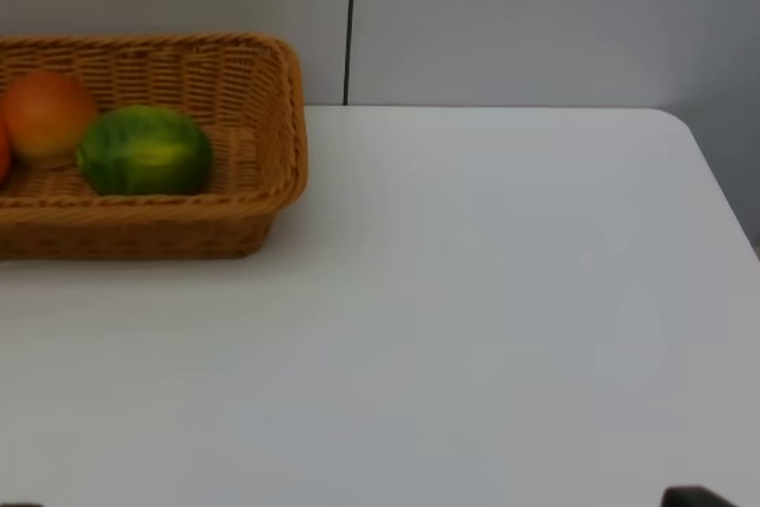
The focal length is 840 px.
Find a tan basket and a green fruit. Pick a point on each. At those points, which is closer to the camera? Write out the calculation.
Tan basket: pixel (235, 82), depth ≈ 63.0 cm
Green fruit: pixel (137, 151), depth ≈ 52.0 cm
Comparison: 52.0 < 63.0
Answer: green fruit
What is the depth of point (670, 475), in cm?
43.9
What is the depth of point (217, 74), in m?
0.627
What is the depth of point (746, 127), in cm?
70.3
